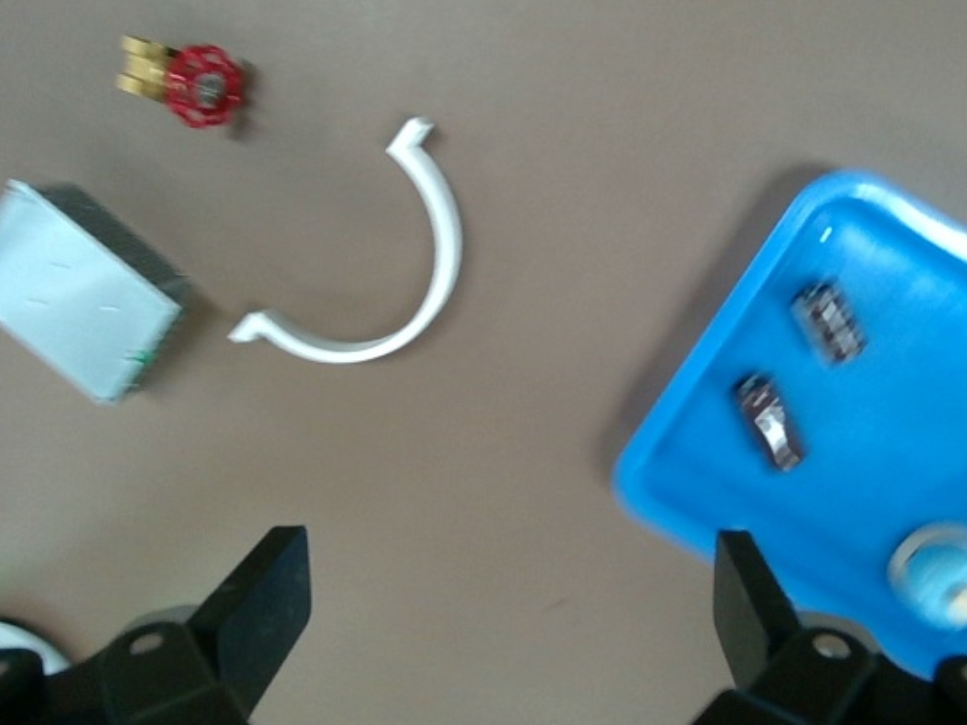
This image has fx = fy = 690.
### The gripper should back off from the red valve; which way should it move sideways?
Right.

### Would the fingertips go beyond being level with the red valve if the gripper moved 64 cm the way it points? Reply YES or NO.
YES.

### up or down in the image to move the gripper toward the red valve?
Up.

